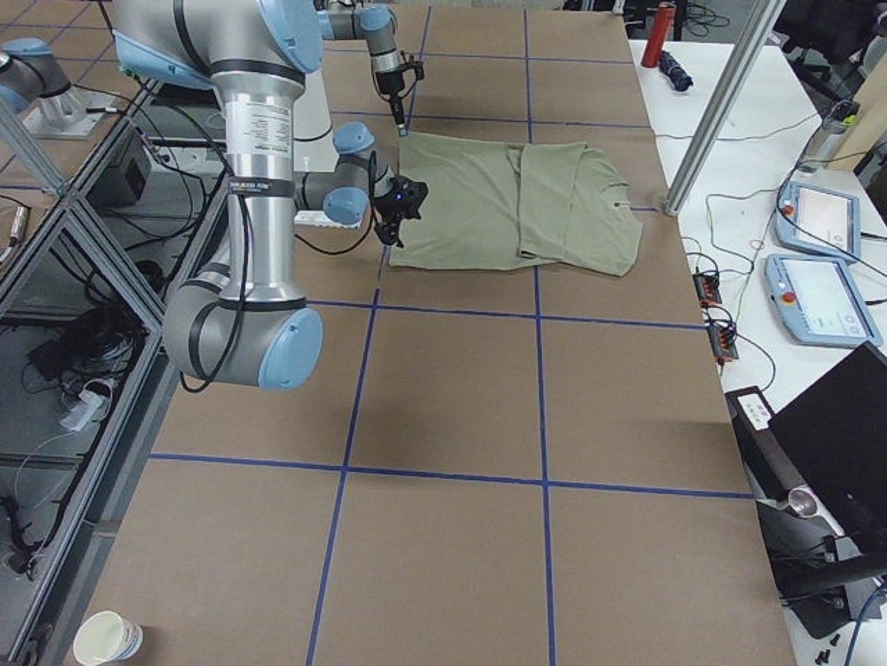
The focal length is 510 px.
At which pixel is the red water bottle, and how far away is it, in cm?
(657, 38), 198.9 cm
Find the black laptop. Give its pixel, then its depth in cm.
(837, 428), 86.1 cm
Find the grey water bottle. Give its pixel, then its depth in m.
(829, 133), 1.594 m
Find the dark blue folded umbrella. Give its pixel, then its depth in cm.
(670, 68), 201.8 cm
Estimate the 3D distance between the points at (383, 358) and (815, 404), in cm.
83.6
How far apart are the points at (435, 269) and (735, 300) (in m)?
0.819
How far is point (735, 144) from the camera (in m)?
1.796
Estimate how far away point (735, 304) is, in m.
1.385
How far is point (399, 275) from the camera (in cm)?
130.9
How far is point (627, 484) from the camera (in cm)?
100.3
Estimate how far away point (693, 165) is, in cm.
129.5
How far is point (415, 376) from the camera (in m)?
1.142
